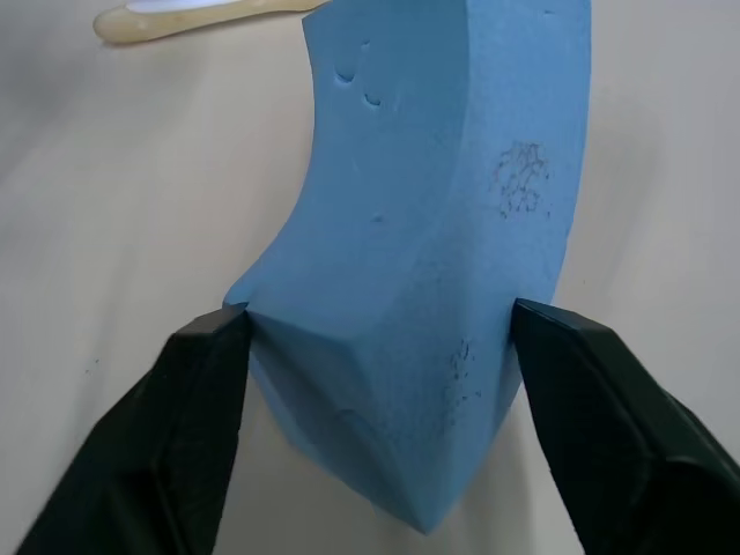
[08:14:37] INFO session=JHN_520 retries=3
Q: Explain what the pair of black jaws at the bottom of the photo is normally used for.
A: They are normally used for grasping and holding objects.
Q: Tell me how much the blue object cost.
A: Can't tell from the photo.
Q: Depth estimate for the surface at <302, 333>, please. No need to be exact.
A: Approx. 0.08 m
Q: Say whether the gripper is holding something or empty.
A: The gripper's jaws are closed around a blue object.
Q: How far does the camera sit from the surface at <624, 248>? No need to be exact.
A: Approx. 0.14 m
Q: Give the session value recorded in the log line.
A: The session value is JHN_520.
